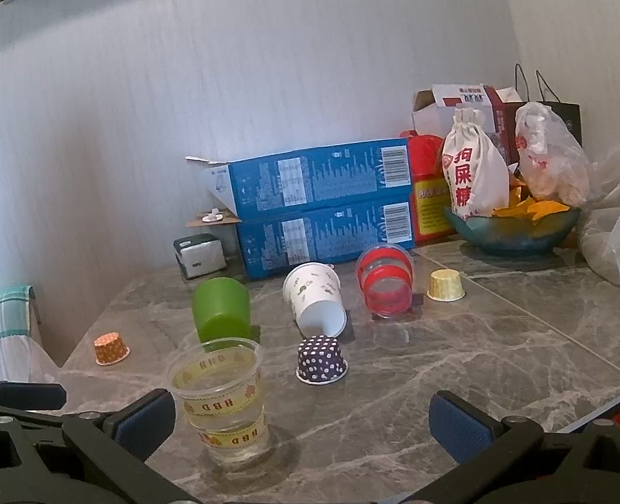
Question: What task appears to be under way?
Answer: Handling or sorting cups

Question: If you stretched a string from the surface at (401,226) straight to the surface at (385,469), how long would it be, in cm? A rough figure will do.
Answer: 52 centimeters.

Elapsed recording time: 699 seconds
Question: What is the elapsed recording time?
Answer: The elapsed recording time is 699 seconds.

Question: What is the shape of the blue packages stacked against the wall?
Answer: The blue packages are long rectangular boxes.

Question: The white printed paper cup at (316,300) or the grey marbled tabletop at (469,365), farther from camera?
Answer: The white printed paper cup.

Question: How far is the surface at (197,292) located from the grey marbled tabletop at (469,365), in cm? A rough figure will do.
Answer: 31 centimeters.

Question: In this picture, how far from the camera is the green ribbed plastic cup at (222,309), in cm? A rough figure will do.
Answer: 42 centimeters.

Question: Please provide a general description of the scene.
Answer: Several cups of various colours and materials are arranged on a marbled tabletop in front of a gripper. Behind them are stacked blue boxes, a bowl holding bagged items, and further packaging against a pale wall.

